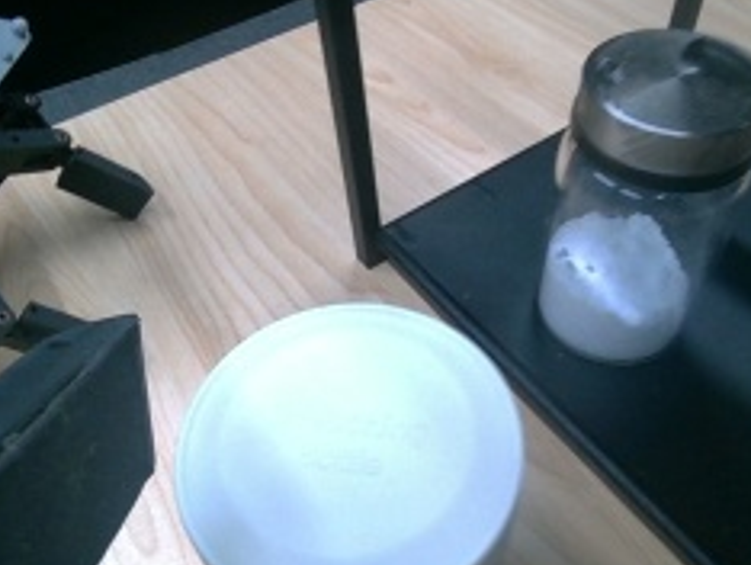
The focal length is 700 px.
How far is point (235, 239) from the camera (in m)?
0.332
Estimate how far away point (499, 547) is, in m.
0.103
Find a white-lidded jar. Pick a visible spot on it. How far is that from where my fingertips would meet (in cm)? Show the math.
Where the fingertips would meet: at (445, 347), depth ≈ 11.2 cm
White-lidded jar: at (354, 470), depth ≈ 10.6 cm
Ahead = object depth − fingertip depth = 10.6 − 11.2 = -0.6 cm
Right of the fingertips ≈ -1.4 cm
Down from the fingertips ≈ 1.8 cm
Distance = √(ahead² + right² + down²) = √((-0.6)² + (-1.4)² + 1.8²) = 2.4 cm
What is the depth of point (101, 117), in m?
0.402
